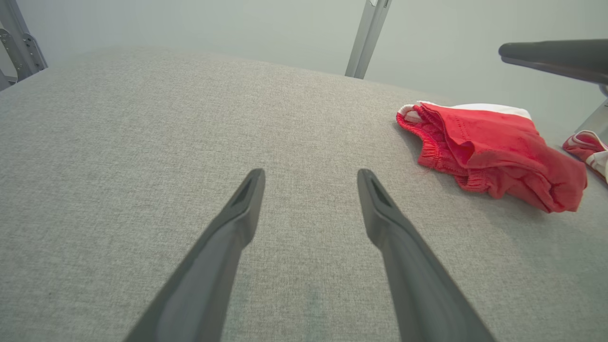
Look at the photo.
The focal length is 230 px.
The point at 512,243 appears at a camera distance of 206 millimeters.
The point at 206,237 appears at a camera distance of 71 millimeters.
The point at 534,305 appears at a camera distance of 173 millimeters.
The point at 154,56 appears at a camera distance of 357 millimeters.
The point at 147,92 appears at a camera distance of 271 millimeters.
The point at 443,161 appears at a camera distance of 238 millimeters.
